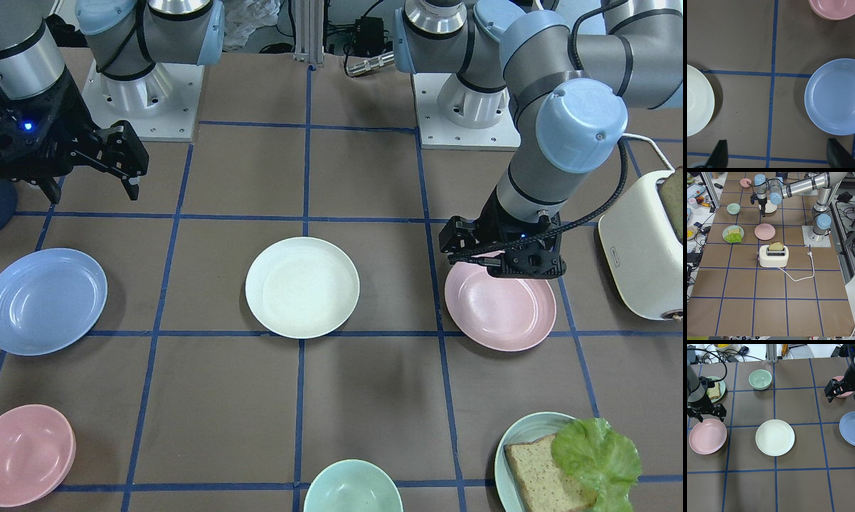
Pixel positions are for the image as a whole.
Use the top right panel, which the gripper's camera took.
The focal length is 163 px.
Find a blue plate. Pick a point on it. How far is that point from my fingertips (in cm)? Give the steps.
Where the fingertips would meet: pixel (776, 142), depth: about 16.0 cm
Blue plate: pixel (840, 96), depth: about 43.8 cm
Forward = object depth - fingertip depth = 43.8 - 16.0 = 27.8 cm
Right of the fingertips: about 19.4 cm
Down from the fingertips: about -2.4 cm
Distance = sqrt(forward^2 + right^2 + down^2) = sqrt(27.8^2 + 19.4^2 + (-2.4)^2) = 34.0 cm
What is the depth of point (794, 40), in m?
0.432
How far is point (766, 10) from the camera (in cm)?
42.8
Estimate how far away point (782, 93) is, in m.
0.447
